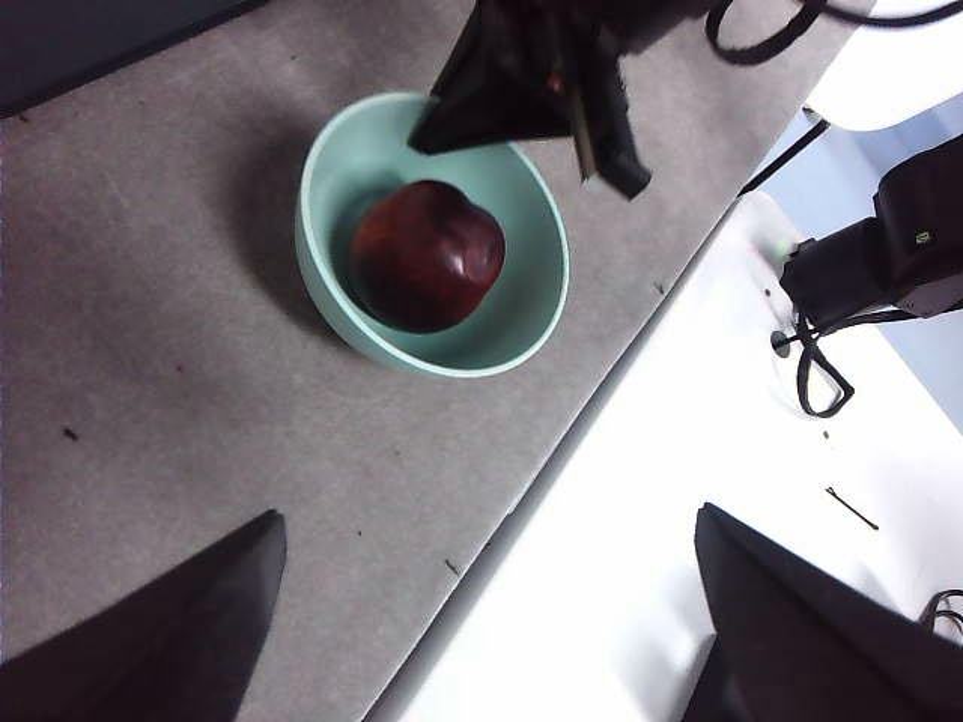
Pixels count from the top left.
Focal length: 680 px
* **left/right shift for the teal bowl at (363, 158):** 5.9 cm to the left
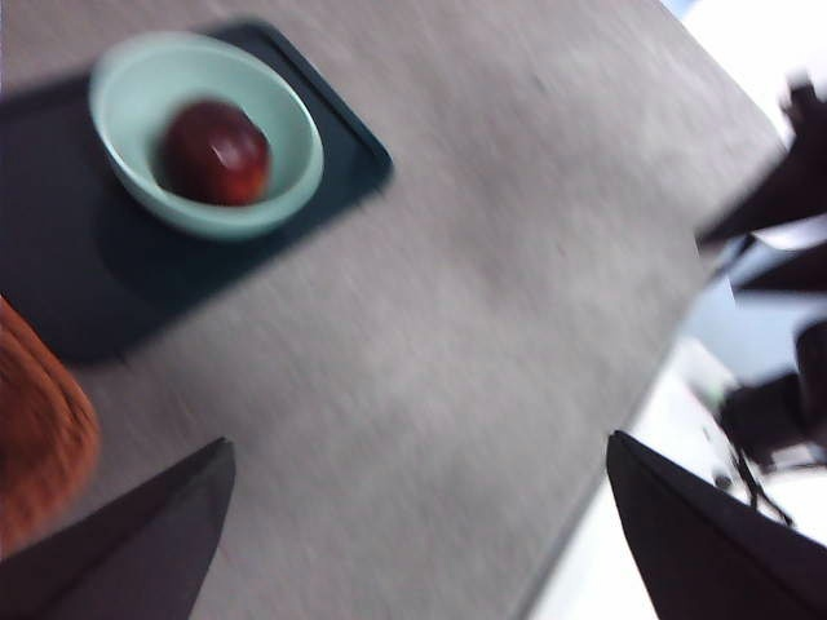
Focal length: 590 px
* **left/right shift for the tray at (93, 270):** 18.3 cm to the left
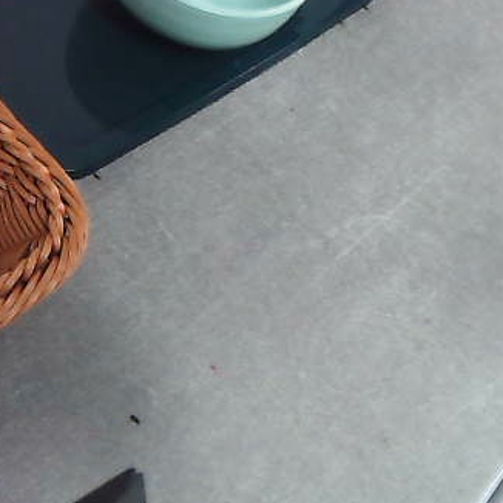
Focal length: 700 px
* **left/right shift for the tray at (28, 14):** 16.2 cm to the left
